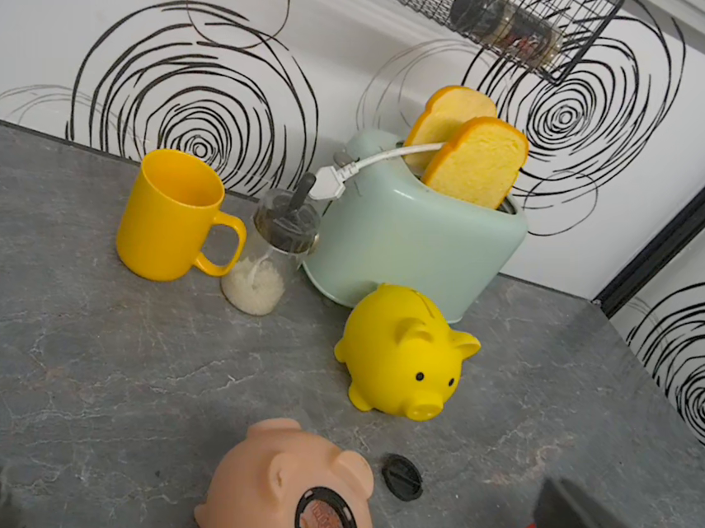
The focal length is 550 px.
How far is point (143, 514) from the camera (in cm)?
37.7
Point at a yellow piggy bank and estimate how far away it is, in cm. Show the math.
Pixel: (403, 352)
Edge pixels: (370, 409), (431, 301)
Apparent size = √((431 - 370)² + (409 - 301)²) = 124 px
Real size ≈ 10.9 cm
Depth = focal length × real size / apparent size = 550 × 10.9 / 124 = 48.3 cm
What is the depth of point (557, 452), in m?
0.609
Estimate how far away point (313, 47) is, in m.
0.677
